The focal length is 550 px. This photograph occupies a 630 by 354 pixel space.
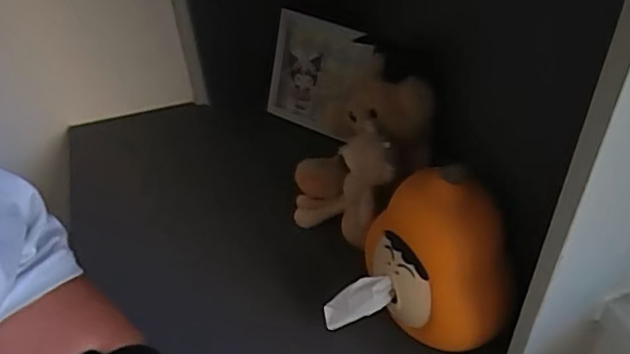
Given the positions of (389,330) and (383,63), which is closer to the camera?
(389,330)

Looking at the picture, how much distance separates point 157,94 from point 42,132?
0.185 m

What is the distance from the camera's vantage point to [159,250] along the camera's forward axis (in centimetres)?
97.5

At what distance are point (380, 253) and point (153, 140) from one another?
20.13 inches

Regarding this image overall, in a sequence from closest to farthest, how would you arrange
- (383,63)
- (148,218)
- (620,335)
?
(620,335), (383,63), (148,218)

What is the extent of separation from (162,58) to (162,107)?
0.087 metres

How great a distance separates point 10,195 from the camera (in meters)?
0.373

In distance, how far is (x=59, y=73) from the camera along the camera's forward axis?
870 millimetres

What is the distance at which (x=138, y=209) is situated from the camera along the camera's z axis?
3.152 feet

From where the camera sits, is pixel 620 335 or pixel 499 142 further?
pixel 499 142

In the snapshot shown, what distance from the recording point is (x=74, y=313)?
1.155ft

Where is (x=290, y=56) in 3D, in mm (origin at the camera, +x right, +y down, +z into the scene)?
(-37, -191, 867)

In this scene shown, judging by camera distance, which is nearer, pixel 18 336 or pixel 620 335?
pixel 18 336

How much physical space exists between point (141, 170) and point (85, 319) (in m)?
0.622

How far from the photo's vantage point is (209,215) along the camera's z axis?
983mm

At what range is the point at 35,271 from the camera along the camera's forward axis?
35.7 cm

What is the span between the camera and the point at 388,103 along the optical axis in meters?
0.635

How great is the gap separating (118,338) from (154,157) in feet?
2.060

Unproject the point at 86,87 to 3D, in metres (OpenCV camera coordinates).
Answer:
(-0.352, -0.141, 0.884)

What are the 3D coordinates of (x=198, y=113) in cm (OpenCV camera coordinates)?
(-19.3, -10.7, 94.0)

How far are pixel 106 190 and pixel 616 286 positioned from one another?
2.544 ft

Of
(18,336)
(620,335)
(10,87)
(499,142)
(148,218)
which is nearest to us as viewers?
(18,336)

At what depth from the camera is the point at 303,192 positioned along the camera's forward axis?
749 mm
